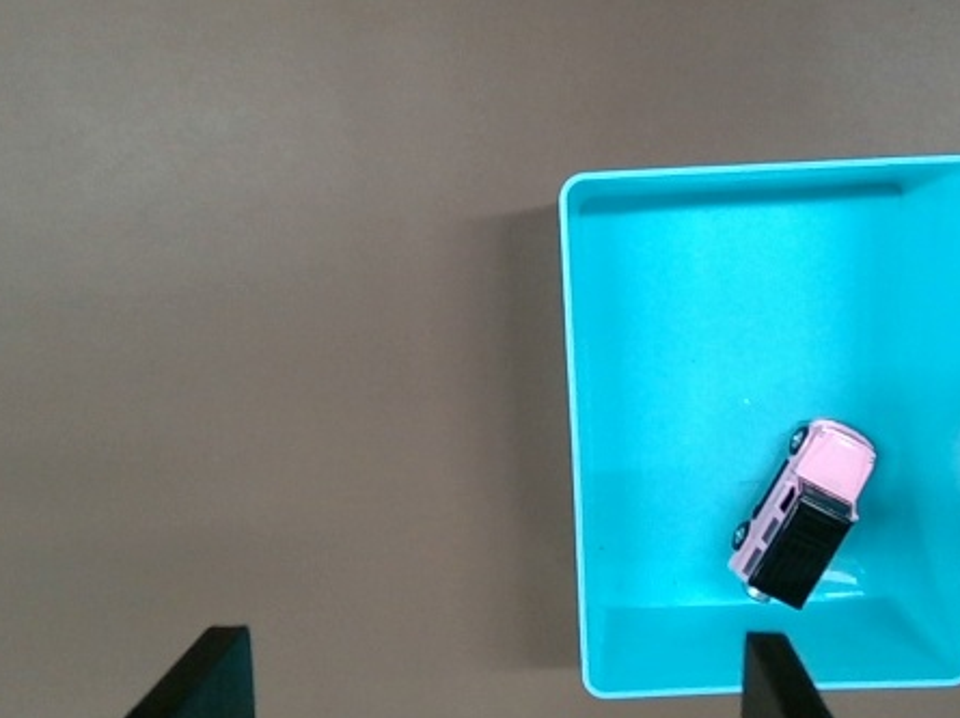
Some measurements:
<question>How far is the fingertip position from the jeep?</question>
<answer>15.8 inches</answer>
